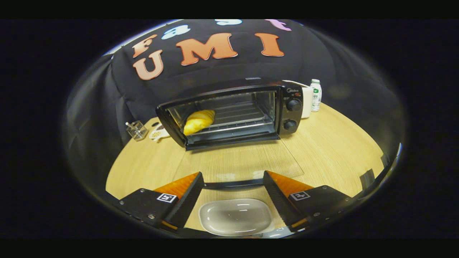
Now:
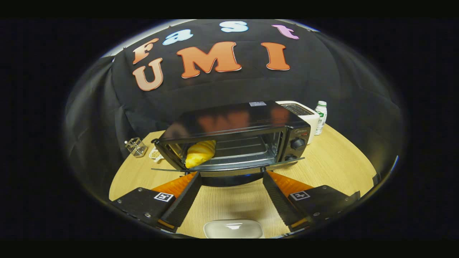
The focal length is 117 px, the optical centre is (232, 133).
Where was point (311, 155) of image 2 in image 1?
[313, 129]
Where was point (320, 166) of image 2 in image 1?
[321, 136]
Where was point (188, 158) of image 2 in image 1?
[187, 124]
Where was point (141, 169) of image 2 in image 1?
[141, 152]
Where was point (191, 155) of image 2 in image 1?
[190, 121]
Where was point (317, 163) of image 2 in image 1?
[316, 134]
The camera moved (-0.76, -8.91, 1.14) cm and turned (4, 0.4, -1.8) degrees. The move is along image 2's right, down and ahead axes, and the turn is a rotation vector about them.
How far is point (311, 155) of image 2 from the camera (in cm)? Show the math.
Match in image 1: (313, 129)
Lens distortion: too large to triangulate
Depth ≈ 36.8 cm
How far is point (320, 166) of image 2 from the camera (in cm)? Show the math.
Match in image 1: (321, 136)
Lens distortion: too large to triangulate
Depth ≈ 31.3 cm
